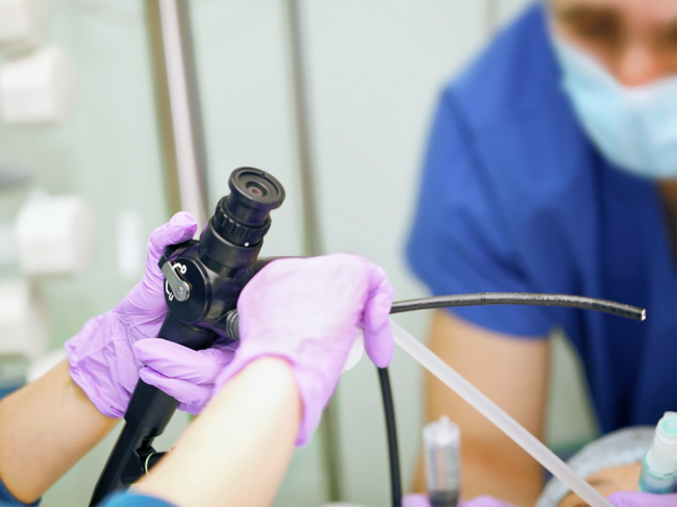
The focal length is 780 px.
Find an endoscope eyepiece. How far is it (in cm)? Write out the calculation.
Position in the image: (241, 221)
Edges: (216, 271), (265, 172)
Size in the image = √((265 - 216)² + (271 - 172)²) = 110 px
Real size ≈ 5.8 cm
Depth = focal length × real size / size in the image = 780 × 5.8 / 110 = 41.1 cm
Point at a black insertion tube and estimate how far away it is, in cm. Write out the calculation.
Position in the image: (522, 301)
Edges: (393, 303), (645, 311)
Size in the image = √((645 - 393)² + (311 - 303)²) = 252 px
Real size ≈ 14.3 cm
Depth = focal length × real size / size in the image = 780 × 14.3 / 252 = 44.3 cm
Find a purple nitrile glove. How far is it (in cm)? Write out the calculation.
Position in the image: (125, 329)
Edges: (90, 400), (183, 212)
Size in the image = √((183 - 90)² + (400 - 212)²) = 210 px
Real size ≈ 13.6 cm
Depth = focal length × real size / size in the image = 780 × 13.6 / 210 = 50.5 cm
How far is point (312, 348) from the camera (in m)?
0.40
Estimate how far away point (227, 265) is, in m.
0.42
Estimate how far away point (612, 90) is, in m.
0.67
